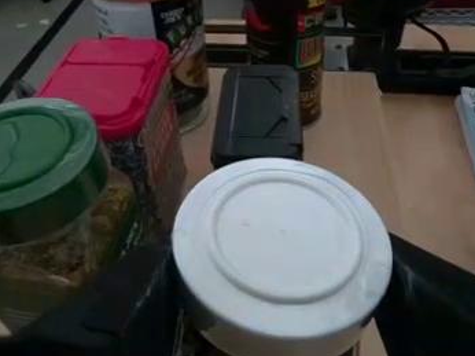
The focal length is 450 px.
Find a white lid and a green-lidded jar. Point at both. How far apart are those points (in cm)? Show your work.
White lid: pixel (283, 245), depth ≈ 8.8 cm
Green-lidded jar: pixel (26, 194), depth ≈ 10.3 cm
Gap across the image ≈ 5.9 cm
Depth gap = 10.3 − 8.8 = 1.5 cm
Straight-line distance = √(gap across the image² + depth gap²) = √(5.9² + 1.5²) = 6.1 cm
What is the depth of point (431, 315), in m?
0.08
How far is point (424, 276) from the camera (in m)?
0.08
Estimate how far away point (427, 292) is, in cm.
7.7
